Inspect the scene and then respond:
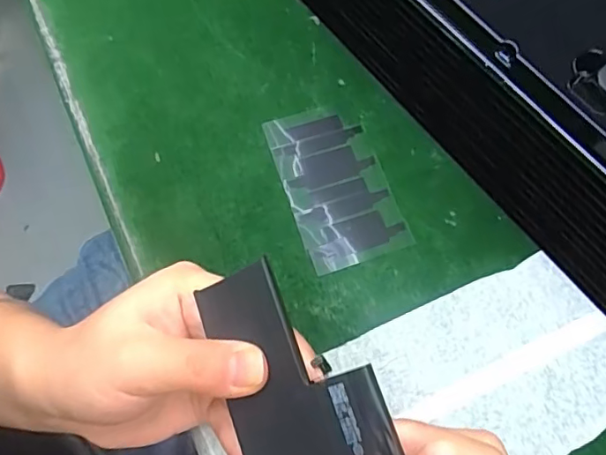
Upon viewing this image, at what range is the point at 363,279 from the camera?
0.282 meters

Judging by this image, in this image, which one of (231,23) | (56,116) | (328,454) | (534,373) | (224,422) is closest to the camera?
(328,454)

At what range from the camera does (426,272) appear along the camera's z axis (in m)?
0.282

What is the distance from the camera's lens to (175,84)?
0.319 metres

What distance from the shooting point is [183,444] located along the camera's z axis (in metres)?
0.492

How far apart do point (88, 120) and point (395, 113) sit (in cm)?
17.8

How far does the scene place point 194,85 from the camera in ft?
1.039

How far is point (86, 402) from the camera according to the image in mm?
205

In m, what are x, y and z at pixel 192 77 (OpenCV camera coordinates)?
(-0.064, -0.088, 0.319)

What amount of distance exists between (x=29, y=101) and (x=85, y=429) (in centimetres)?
139.9

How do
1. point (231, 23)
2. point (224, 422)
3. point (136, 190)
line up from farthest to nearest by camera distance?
point (231, 23) > point (136, 190) > point (224, 422)

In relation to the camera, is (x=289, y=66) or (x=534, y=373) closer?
(x=534, y=373)

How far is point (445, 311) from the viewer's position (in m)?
0.276

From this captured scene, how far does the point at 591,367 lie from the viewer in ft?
0.873

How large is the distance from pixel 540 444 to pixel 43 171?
152.8cm

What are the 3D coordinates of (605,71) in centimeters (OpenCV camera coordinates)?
(13.0, -6.7, 22.8)

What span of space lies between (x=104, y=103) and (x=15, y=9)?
1.149 metres

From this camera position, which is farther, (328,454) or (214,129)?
(214,129)

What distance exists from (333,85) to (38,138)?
4.508ft

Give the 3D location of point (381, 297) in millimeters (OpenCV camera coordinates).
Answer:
(41, 36, 278)

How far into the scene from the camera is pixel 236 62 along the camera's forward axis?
0.328m

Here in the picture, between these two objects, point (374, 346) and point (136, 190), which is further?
point (136, 190)

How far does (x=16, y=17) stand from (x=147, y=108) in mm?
1174
